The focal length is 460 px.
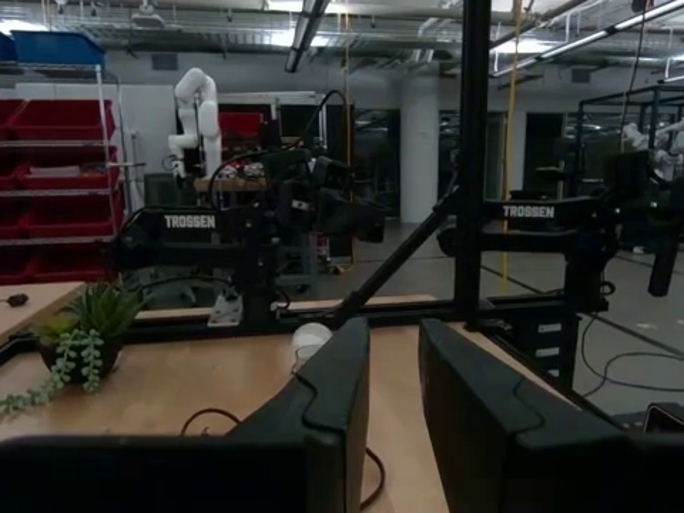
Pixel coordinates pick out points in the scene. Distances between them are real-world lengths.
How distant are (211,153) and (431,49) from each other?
3.26 metres

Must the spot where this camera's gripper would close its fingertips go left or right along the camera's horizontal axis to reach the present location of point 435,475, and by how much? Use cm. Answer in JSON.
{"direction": "right", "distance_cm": 6.6}

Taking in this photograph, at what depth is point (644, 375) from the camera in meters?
1.99

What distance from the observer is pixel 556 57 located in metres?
4.52

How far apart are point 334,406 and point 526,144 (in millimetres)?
5142

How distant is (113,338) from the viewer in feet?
1.94

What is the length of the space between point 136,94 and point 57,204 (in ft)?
4.06

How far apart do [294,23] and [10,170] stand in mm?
2863

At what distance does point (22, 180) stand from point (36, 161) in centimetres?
18.9

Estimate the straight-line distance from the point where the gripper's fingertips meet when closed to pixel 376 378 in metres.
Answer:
0.49

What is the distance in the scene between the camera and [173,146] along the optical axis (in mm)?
2541

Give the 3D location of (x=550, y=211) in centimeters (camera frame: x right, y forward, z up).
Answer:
(33.2, 72.5, 7.1)

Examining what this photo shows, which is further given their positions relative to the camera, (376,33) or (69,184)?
(376,33)

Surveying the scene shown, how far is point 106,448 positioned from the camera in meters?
0.04

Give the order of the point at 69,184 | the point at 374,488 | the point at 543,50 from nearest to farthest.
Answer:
the point at 374,488 < the point at 69,184 < the point at 543,50

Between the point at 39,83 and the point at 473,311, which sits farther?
the point at 39,83

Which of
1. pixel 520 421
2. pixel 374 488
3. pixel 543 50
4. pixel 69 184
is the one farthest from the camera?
pixel 543 50

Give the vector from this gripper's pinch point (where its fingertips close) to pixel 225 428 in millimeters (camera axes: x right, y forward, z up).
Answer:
(-134, 372, -159)

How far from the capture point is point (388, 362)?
0.63m

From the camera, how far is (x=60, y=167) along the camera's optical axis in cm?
297.3

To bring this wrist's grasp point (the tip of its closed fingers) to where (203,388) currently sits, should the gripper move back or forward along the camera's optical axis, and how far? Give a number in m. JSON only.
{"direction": "forward", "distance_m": 0.461}

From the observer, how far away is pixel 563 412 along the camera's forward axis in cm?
6.3

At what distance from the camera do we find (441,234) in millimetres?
755

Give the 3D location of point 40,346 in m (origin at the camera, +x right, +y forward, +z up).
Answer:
(-0.370, 0.570, -0.111)

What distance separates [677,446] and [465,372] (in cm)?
4.3

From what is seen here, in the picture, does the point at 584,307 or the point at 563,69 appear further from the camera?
the point at 563,69

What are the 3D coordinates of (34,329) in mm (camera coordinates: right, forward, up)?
(-383, 580, -92)
